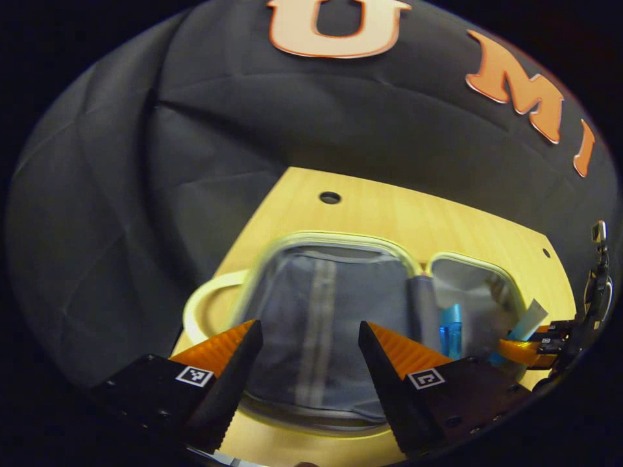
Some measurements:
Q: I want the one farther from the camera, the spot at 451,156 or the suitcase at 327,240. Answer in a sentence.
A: Measured from the camera, the farther of the spot at 451,156 and the suitcase at 327,240 is the spot at 451,156.
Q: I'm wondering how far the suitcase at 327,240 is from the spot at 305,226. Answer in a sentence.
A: A straight line from the spot at 305,226 to the suitcase at 327,240 would be 5.3 inches long.
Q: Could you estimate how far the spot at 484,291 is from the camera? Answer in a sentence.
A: The picture puts the spot at 484,291 at a depth of 10.7 inches.
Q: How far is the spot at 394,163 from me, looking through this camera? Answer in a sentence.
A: In camera coordinates, the spot at 394,163 has a depth of 19.2 inches.
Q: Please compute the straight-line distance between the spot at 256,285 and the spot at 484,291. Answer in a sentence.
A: The spot at 484,291 lies at a distance from the spot at 256,285 of about 15.4 inches.
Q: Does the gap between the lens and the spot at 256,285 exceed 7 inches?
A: yes
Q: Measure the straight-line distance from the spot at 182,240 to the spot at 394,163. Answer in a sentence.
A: The straight-line distance between the spot at 182,240 and the spot at 394,163 is 30.2 inches.
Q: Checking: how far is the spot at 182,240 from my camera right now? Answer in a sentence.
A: The range from the camera to the spot at 182,240 is 26.7 inches.
